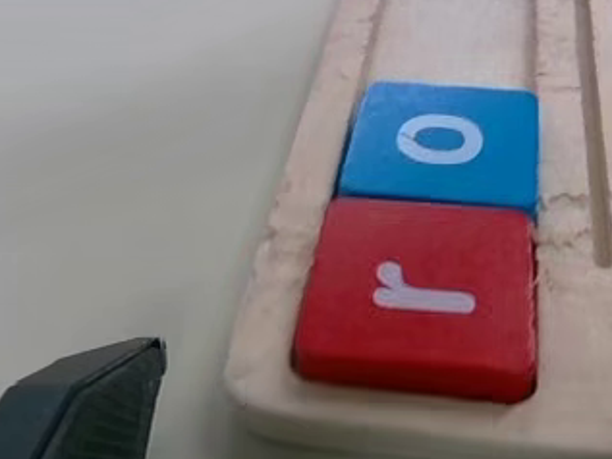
Q1. Who is nearer to the camera, the spot at x=556, y=37 or the spot at x=506, y=336?
A1. the spot at x=506, y=336

Q2. Estimate, in the real 3D scene, the distance from the spot at x=556, y=37 to the spot at x=504, y=405.
A2. 87 millimeters

Q3. in the picture how much farther away the spot at x=385, y=2 is than the spot at x=375, y=326
A3. 74 millimeters

Q4. In this picture, how far from the camera is the spot at x=551, y=344?
A4. 94 millimeters

